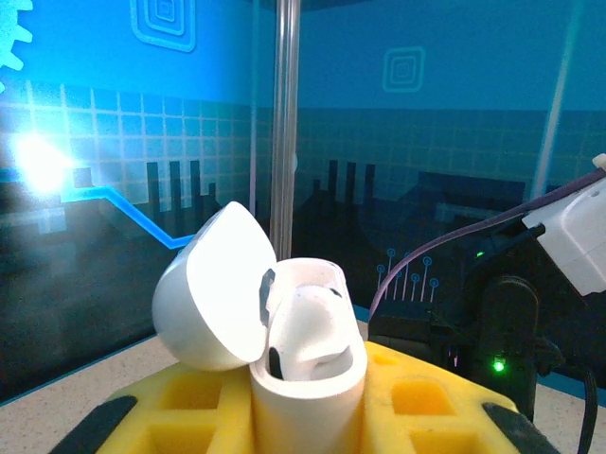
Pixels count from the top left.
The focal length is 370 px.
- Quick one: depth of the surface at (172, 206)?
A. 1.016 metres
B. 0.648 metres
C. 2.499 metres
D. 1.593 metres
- B. 0.648 metres
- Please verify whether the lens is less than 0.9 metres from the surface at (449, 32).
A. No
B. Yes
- B. Yes
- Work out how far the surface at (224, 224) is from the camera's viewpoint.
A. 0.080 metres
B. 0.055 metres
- A. 0.080 metres
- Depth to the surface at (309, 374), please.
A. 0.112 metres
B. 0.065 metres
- B. 0.065 metres
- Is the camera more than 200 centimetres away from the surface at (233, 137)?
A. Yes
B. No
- B. No
